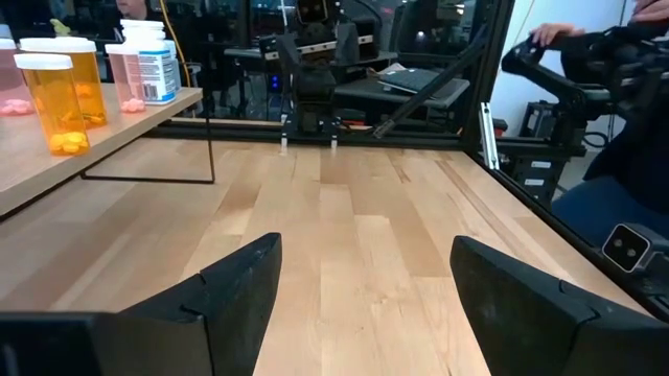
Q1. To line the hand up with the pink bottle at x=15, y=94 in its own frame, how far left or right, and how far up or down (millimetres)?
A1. left 308, up 34

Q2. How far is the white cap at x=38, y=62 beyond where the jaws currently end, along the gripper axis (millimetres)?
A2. 131

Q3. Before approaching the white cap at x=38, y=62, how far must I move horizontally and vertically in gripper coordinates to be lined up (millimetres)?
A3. left 201, up 60

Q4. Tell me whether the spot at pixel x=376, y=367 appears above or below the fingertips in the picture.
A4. below

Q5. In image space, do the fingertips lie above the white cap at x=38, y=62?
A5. no

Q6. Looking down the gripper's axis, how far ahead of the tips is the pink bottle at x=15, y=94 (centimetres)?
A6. 22.3

